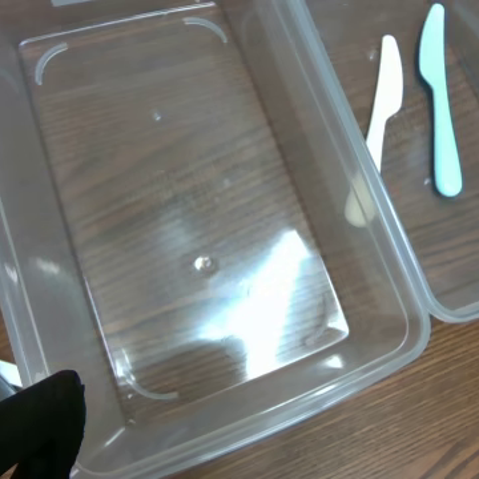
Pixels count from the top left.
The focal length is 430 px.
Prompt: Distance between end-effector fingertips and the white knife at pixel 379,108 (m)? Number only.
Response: 0.299

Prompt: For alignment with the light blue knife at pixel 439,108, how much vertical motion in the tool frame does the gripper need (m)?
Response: up 0.013

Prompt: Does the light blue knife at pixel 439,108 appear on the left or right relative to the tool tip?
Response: right

